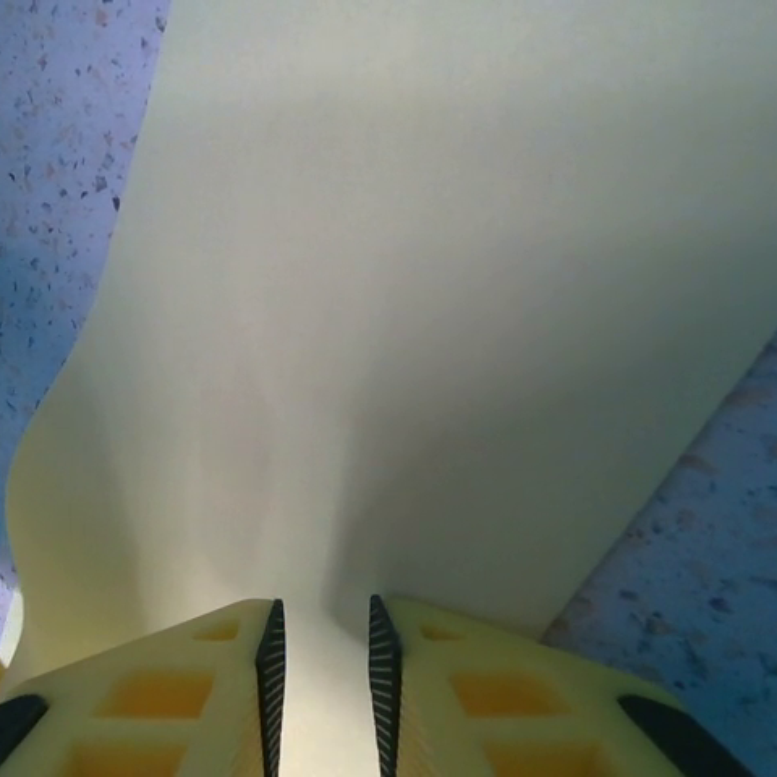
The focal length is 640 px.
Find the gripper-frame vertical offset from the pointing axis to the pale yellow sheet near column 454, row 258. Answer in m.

0.052 meters up.

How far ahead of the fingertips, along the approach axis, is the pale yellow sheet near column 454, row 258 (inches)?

0.6 inches.

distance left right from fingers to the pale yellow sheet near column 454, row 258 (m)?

0.016 meters right.

